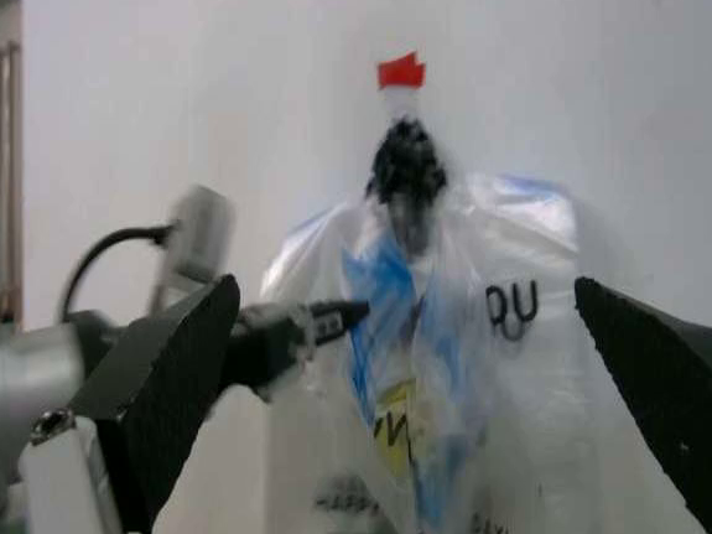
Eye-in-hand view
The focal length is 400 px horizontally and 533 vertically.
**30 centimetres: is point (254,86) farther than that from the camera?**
yes

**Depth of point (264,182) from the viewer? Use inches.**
roughly 22.0 inches

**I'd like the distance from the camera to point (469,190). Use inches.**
roughly 16.5 inches

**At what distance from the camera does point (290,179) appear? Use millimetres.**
roughly 543 millimetres

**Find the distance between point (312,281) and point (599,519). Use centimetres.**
roughly 33.2 centimetres

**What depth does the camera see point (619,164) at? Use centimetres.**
roughly 38.5 centimetres

